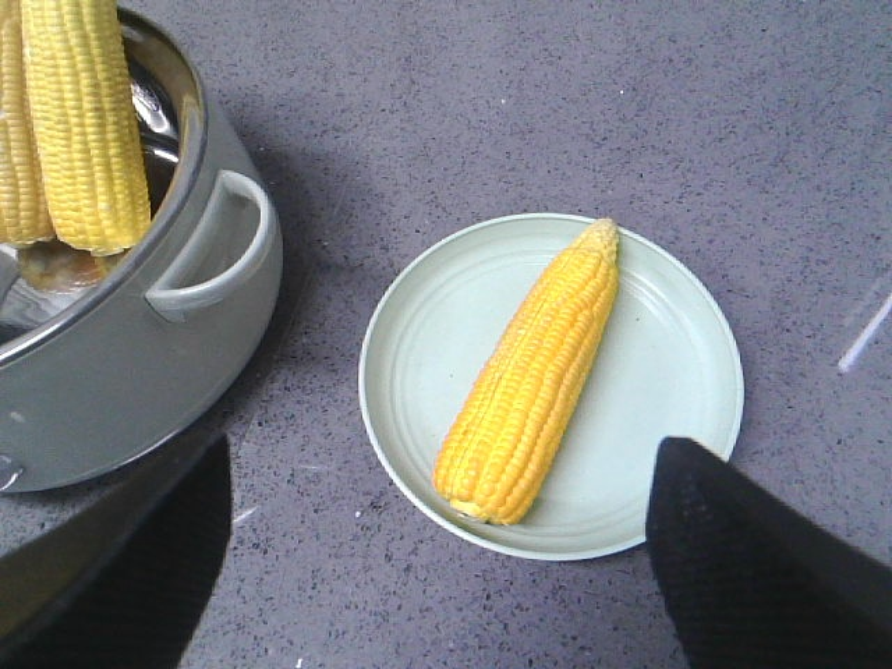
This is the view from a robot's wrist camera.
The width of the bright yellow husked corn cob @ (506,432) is 0.047 m.
